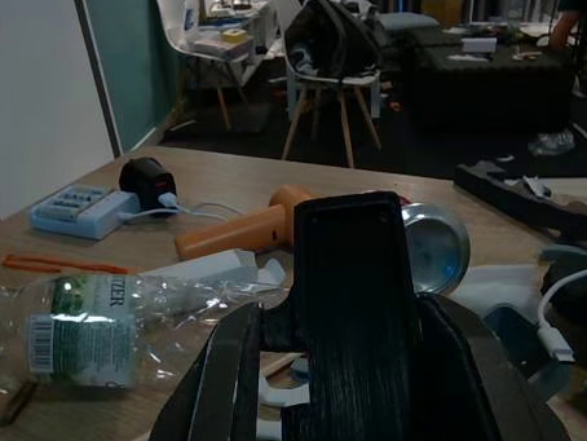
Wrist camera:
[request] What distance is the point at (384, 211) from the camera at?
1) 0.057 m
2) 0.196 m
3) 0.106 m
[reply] 3)
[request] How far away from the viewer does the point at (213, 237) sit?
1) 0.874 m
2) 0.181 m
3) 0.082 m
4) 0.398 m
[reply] 4)
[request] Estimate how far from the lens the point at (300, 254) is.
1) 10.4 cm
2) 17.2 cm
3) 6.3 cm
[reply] 1)
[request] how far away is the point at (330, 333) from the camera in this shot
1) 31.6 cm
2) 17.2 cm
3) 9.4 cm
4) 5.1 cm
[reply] 3)
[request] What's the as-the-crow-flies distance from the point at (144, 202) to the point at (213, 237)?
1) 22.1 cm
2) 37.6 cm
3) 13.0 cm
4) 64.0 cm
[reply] 3)
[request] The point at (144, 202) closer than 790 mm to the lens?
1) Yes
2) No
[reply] 1)
